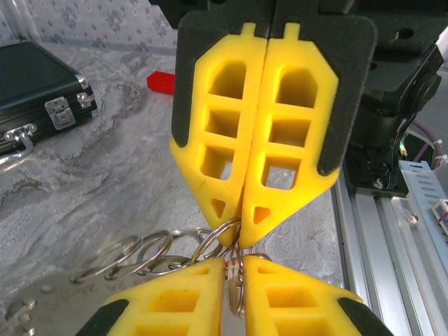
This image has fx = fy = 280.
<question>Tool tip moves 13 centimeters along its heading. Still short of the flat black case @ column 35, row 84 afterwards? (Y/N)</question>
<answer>Y</answer>
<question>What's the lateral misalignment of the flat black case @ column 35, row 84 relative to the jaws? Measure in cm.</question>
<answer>25.5 left</answer>
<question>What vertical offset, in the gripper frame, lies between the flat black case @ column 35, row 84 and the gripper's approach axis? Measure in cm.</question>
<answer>1.8 up</answer>
